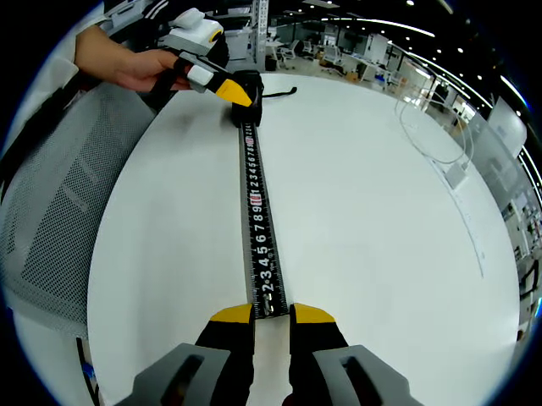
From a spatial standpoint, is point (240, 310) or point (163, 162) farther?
point (163, 162)

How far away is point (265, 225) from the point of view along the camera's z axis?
15.4 cm

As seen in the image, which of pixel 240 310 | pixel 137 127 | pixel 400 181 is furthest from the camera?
pixel 137 127

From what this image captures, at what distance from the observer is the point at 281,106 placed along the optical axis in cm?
29.8

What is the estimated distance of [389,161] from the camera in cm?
24.0

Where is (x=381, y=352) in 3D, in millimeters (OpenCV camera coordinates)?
(99, 125, 105)

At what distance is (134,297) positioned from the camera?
11.6 centimetres

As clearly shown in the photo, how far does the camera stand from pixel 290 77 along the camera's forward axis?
435 mm

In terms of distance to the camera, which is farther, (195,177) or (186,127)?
(186,127)

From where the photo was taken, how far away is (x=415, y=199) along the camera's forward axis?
0.663 feet

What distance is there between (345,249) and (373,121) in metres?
0.328

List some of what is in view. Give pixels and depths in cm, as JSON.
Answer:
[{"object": "blade", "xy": [258, 222], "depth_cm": 15.5}]

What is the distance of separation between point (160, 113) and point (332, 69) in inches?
179.99

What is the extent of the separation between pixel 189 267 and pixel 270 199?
10.3 centimetres

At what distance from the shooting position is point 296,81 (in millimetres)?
411

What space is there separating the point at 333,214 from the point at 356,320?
10.8 cm

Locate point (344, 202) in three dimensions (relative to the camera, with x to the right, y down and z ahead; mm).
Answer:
(78, -14, 186)

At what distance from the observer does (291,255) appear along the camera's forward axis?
0.500 feet
